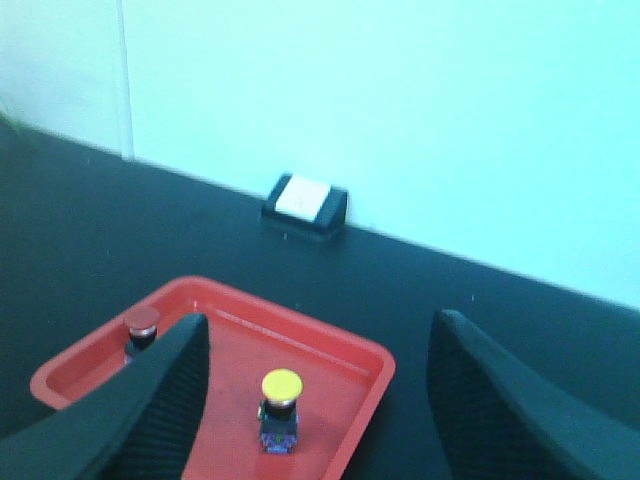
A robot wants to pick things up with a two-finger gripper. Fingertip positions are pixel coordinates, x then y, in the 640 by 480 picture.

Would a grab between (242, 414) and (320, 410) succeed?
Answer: Yes

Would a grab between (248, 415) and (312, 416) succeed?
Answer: Yes

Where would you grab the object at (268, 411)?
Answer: [[250, 405], [311, 408]]

